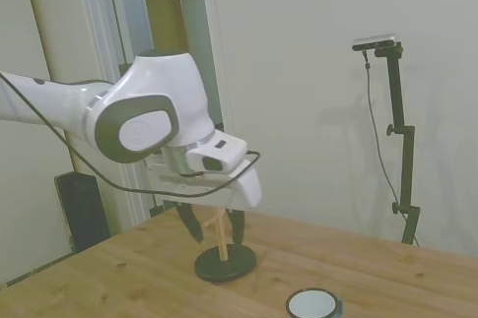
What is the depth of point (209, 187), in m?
0.61
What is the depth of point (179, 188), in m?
0.64
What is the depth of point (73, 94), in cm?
54.6
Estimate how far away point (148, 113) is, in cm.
48.7
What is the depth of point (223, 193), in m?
0.60
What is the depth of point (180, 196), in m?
0.65
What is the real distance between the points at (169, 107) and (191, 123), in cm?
5.3
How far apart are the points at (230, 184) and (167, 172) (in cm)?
11.5
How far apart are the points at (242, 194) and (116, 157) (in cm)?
19.0
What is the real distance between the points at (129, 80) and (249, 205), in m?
0.25
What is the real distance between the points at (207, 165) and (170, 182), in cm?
11.0
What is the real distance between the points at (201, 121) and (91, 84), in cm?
16.7
